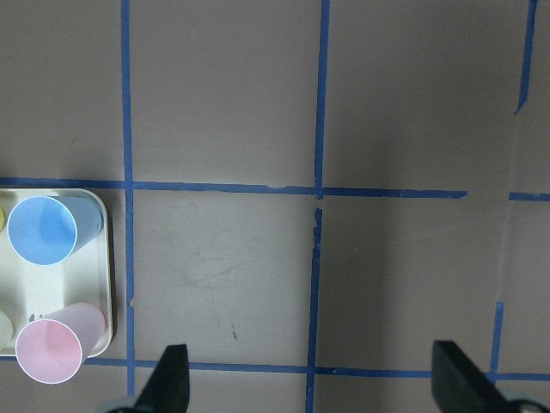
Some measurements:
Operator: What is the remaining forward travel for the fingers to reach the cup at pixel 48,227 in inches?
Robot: Close to 12.5 inches.
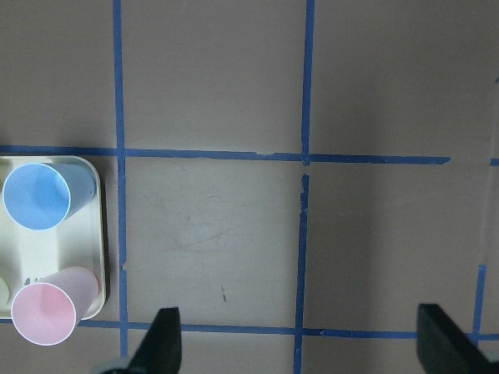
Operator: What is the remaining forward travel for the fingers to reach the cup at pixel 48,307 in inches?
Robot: Close to 11.7 inches.
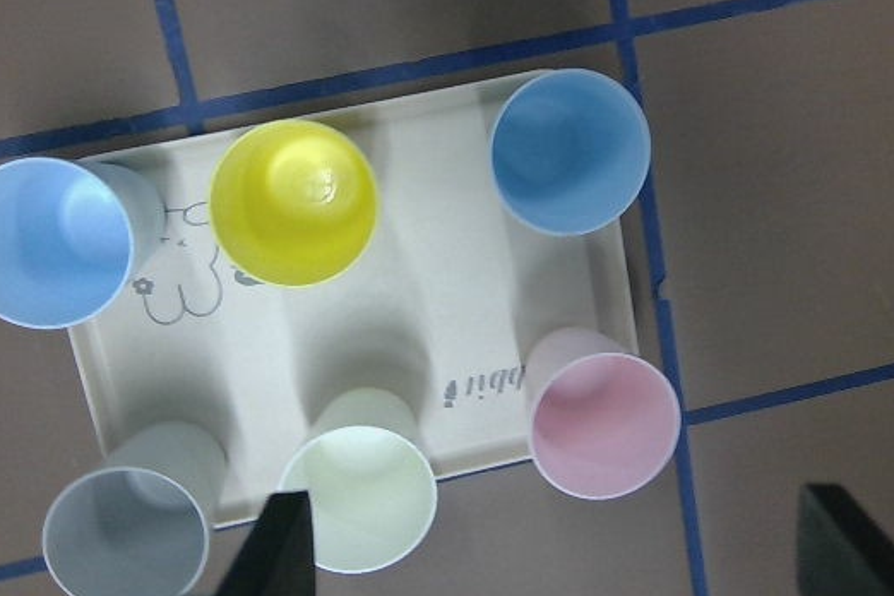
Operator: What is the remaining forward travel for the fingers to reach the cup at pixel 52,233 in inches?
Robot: Close to 9.3 inches.
